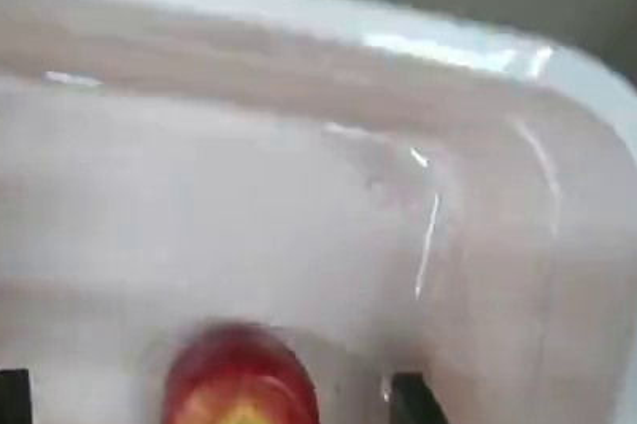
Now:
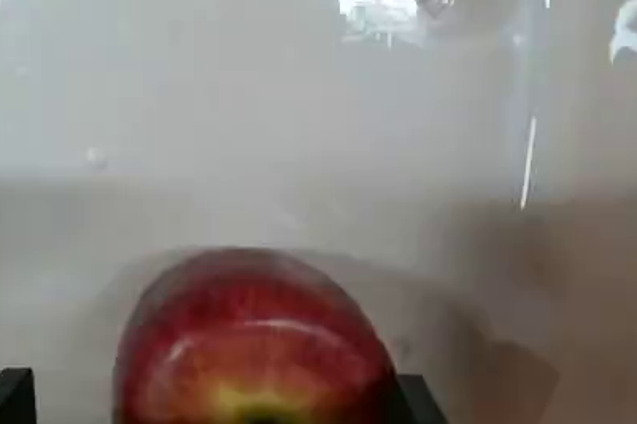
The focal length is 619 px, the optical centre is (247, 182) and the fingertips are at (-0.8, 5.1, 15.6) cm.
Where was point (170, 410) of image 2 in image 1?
[189, 421]
